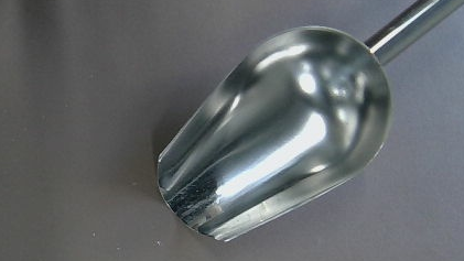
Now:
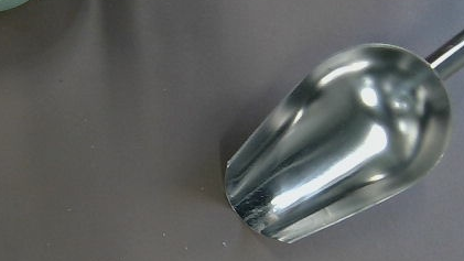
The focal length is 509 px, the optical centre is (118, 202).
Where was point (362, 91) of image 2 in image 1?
[300, 78]
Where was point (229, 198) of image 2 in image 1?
[163, 193]
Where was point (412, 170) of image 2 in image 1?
[352, 160]
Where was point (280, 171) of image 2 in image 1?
[216, 162]
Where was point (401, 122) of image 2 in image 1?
[340, 110]
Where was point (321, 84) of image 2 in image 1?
[258, 68]
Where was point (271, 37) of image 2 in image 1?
[205, 18]
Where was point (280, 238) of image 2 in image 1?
[216, 236]
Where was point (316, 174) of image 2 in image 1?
[253, 167]
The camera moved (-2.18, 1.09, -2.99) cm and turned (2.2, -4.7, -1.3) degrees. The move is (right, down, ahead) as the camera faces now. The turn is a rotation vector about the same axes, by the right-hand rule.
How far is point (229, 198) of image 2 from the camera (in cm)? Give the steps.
Same point in image 1: (163, 193)
Lens distortion: small
Corrected for the turn = (163, 193) rotated by (-2.2, 4.7, 1.3) degrees = (205, 214)
Shift in x = 205 - 229 = -24 px
Pixels from centre = 205 - 118 = 87 px
Depth = (focal length × move right - pixels from centre × move ahead) / shift = (509 × (-2.18) - 87 × (-2.99)) / (-24) = (-1109.62 - (-260.13)) / (-24) = -849.49 / (-24) = 35.4 cm
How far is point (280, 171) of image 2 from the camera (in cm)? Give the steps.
Same point in image 1: (216, 162)
Lens distortion: small
Corrected for the turn = (216, 162) rotated by (-2.2, 4.7, 1.3) degrees = (261, 184)
Shift in x = 261 - 280 = -19 px
Pixels from centre = 261 - 118 = 143 px
Depth = (focal length × move right - pixels from centre × move ahead) / shift = (509 × (-2.18) - 143 × (-2.99)) / (-19) = (-1109.62 - (-427.57)) / (-19) = -682.05 / (-19) = 35.9 cm
